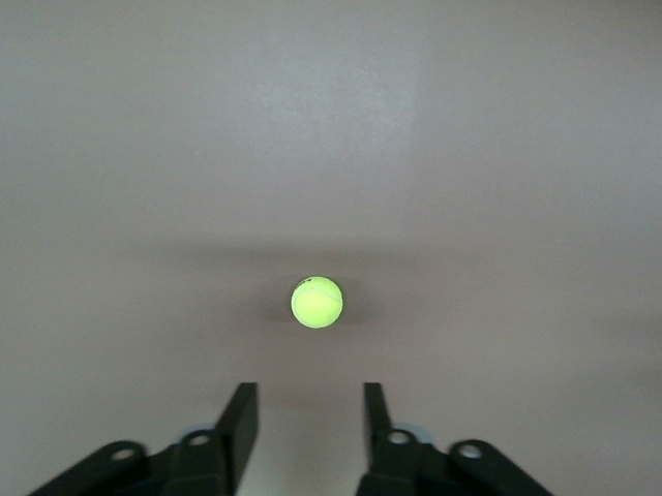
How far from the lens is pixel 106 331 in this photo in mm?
541

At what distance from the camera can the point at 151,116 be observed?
1.578 feet

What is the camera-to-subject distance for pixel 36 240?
50.9 cm

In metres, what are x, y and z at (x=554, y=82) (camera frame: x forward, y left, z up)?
(0.493, -0.274, 0.212)

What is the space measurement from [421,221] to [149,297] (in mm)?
375

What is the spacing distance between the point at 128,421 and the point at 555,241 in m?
0.650

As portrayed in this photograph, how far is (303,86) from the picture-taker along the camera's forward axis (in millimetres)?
481

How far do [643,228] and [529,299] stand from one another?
0.180 meters

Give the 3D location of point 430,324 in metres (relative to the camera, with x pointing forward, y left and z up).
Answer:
(0.560, -0.135, -0.101)

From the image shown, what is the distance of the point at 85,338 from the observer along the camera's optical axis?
542 mm

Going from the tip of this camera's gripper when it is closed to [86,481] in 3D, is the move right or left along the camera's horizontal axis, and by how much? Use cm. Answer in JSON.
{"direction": "left", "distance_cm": 5.1}

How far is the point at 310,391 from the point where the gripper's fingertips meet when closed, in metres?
0.434

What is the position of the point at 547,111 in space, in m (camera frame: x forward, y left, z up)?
(0.501, -0.269, 0.178)

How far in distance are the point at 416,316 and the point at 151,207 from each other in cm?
37.9

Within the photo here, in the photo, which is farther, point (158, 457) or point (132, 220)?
point (132, 220)

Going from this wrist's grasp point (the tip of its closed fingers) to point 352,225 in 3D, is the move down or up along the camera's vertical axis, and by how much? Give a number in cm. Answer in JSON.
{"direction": "up", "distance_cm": 9.7}

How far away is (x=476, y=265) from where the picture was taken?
54.3 cm

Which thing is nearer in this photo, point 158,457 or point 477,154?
point 158,457

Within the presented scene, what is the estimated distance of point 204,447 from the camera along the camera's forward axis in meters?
0.114

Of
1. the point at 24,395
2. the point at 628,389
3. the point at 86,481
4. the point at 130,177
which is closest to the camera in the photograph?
the point at 86,481

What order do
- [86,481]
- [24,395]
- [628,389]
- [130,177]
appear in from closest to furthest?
[86,481] → [130,177] → [24,395] → [628,389]

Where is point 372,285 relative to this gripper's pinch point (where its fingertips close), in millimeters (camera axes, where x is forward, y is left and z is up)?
(379, -63, 17)

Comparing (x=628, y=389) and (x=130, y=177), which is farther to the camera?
(x=628, y=389)

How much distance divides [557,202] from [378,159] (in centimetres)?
24.6

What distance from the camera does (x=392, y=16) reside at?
468 millimetres

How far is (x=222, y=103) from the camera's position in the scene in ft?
1.579

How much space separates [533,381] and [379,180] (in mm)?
377
